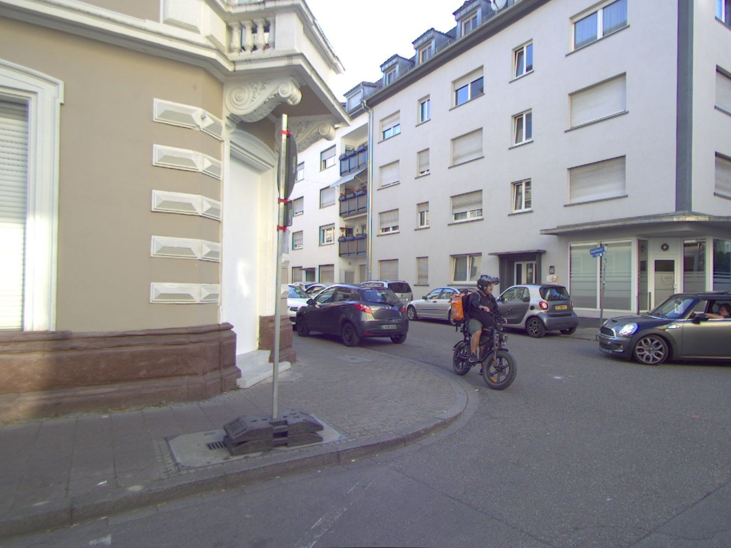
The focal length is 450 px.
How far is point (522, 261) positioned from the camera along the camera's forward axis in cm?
1878

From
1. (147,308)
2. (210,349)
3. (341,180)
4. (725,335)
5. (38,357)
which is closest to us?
(38,357)

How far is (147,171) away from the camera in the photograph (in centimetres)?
557

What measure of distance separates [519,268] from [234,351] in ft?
47.8

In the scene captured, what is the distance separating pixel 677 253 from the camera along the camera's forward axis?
18.0 m

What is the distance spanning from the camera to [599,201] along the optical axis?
50.5ft

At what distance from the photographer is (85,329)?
5.18 metres

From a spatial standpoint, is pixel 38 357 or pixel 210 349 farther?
pixel 210 349

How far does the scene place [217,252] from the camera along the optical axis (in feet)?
20.6

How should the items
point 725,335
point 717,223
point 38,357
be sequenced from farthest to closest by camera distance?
point 717,223 > point 725,335 > point 38,357

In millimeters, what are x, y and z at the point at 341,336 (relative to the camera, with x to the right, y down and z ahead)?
(-586, 1473, 10959)

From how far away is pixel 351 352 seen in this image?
9.35 m

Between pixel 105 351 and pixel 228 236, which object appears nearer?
pixel 105 351

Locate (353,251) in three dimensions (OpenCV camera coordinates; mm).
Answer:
(-790, -1453, 29936)

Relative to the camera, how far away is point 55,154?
5073 millimetres

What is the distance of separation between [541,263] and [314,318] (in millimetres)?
9894

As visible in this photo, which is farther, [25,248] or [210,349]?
[210,349]

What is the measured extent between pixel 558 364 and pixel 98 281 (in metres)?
7.42

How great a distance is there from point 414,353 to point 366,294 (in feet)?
9.22

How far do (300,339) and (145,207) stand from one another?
20.2 feet

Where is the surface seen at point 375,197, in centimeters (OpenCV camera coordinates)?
(61, -451, 2767)

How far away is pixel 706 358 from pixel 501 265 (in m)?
10.6

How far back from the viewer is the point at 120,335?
17.7ft
